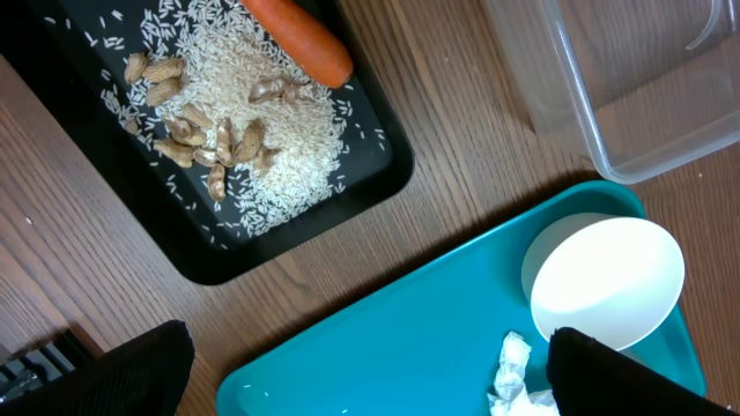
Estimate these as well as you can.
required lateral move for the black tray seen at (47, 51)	Left
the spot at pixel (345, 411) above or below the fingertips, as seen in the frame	Below
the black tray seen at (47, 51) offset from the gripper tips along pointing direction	192mm
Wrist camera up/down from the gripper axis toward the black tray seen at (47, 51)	Up
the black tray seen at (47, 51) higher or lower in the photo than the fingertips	Higher
